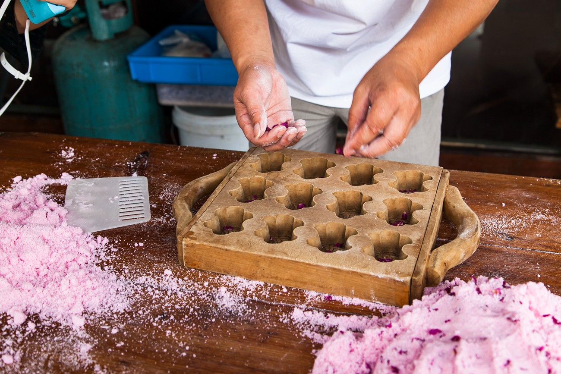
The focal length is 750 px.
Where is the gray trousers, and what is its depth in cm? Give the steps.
Pixel: (408, 150)
Edges: (294, 117), (439, 136)
Apparent size = sqrt((439 - 294)^2 + (136 - 117)^2) = 146 px
Physical size ≈ 29.0 cm
Depth = focal length * physical size / apparent size = 750 * 29.0 / 146 = 149.0 cm
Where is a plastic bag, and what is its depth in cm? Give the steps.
Pixel: (184, 46)
Edges: (158, 42), (209, 49)
Apparent size = sqrt((209 - 158)^2 + (49 - 42)^2) = 51 px
Physical size ≈ 14.2 cm
Depth = focal length * physical size / apparent size = 750 * 14.2 / 51 = 208.8 cm
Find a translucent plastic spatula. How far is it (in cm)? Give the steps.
Pixel: (107, 202)
Edges: (64, 205), (149, 199)
Apparent size = sqrt((149 - 64)^2 + (205 - 199)^2) = 85 px
Physical size ≈ 14.6 cm
Depth = focal length * physical size / apparent size = 750 * 14.6 / 85 = 128.8 cm
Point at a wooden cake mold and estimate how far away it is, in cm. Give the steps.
Pixel: (325, 224)
Edges: (174, 215), (480, 233)
Apparent size = sqrt((480 - 174)^2 + (233 - 215)^2) = 307 px
Physical size ≈ 48.4 cm
Depth = focal length * physical size / apparent size = 750 * 48.4 / 307 = 118.2 cm
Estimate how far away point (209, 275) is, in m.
1.165
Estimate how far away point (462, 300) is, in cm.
106.6
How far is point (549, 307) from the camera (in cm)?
106.3
